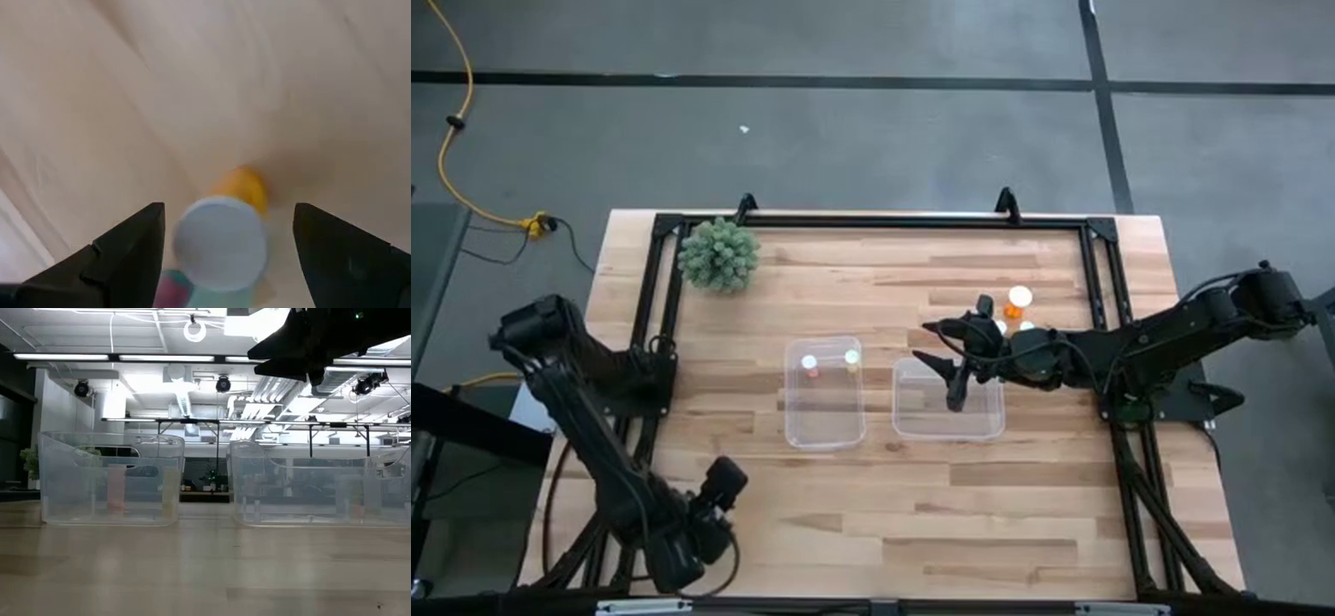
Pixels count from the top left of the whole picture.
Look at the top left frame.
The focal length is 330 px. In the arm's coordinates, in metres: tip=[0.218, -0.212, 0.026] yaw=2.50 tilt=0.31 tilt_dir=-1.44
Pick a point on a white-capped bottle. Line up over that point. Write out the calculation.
White-capped bottle: at (221, 243)
Where the gripper would land: (235, 219)
Offset right in the image ≈ -0.001 m
Offset up in the image ≈ -0.002 m
Image right, in the arm's axes = (cos(yaw), sin(yaw)) = (cos(2.50), sin(2.50)) = (-0.801, 0.598)
Image up, in the arm's axes = (-sin(yaw), cos(yaw)) = (-0.598, -0.801)
Move = offset right × image right + offset up × image up = -0.001 × (-0.801, 0.598) + (-0.002) × (-0.598, -0.801) = (0.002, 0.001) m
New position = tip + move = (0.218, -0.212) + (0.002, 0.001) = (0.220, -0.211) m
Length of the move = √(0.002² + 0.001²) = 0.002 m
Lined up to begin with (within 0.02 m)? 0.002 < 0.02, so yes
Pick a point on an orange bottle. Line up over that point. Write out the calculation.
Orange bottle: at (241, 188)
Where the gripper would land: (235, 219)
Offset right in the image ≈ -0.001 m
Offset up in the image ≈ 0.006 m
Image right, in the arm's axes = (cos(yaw), sin(yaw)) = (cos(2.50), sin(2.50)) = (-0.801, 0.598)
Image up, in the arm's axes = (-sin(yaw), cos(yaw)) = (-0.598, -0.801)
Move = offset right × image right + offset up × image up = -0.001 × (-0.801, 0.598) + 0.006 × (-0.598, -0.801) = (-0.003, -0.005) m
New position = tip + move = (0.218, -0.212) + (-0.003, -0.005) = (0.215, -0.217) m
Length of the move = √((-0.003)² + (-0.005)²) = 0.006 m
Lined up to begin with (within 0.02 m)? 0.006 < 0.02, so yes
